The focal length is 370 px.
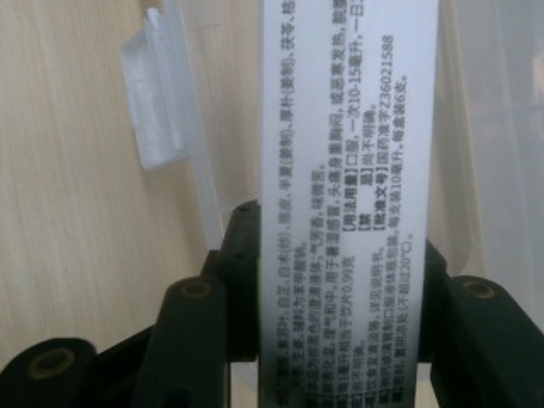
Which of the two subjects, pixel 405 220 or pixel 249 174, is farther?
pixel 249 174

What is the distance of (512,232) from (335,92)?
11.79 inches

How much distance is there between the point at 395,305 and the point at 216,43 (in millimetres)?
240

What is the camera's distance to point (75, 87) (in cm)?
25.7

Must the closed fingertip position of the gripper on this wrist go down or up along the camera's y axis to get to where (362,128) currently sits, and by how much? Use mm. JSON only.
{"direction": "up", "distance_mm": 20}

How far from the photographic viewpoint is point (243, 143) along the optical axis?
27.0cm

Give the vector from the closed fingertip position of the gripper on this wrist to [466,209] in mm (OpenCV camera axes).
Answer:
(143, -2, 177)

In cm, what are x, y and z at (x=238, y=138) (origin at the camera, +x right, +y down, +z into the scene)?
(-2.4, -4.8, 26.9)

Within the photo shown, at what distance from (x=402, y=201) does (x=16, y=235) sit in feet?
0.934

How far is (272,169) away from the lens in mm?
67

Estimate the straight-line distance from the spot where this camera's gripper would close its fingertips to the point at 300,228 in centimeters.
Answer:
4.4

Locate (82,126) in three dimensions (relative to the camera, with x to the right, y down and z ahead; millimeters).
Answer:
(-132, -54, 260)

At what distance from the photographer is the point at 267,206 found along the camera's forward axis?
69mm

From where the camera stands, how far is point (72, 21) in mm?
252

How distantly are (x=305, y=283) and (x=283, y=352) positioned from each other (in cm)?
1.5

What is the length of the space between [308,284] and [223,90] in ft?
0.724

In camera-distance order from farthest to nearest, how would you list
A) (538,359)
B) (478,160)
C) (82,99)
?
(478,160)
(82,99)
(538,359)

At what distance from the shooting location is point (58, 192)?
0.263m

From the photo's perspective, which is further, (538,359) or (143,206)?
(143,206)

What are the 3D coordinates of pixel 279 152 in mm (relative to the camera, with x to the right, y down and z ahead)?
(1, -9, 67)

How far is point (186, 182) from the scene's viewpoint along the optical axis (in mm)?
270

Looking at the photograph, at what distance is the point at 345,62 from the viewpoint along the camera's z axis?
6.4 centimetres

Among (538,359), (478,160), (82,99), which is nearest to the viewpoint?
(538,359)

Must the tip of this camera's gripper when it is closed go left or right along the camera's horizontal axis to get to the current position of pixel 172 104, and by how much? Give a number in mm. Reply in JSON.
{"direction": "left", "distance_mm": 56}

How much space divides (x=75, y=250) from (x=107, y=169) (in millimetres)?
64

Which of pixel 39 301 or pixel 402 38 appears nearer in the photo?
pixel 402 38

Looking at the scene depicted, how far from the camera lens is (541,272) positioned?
30.4 cm
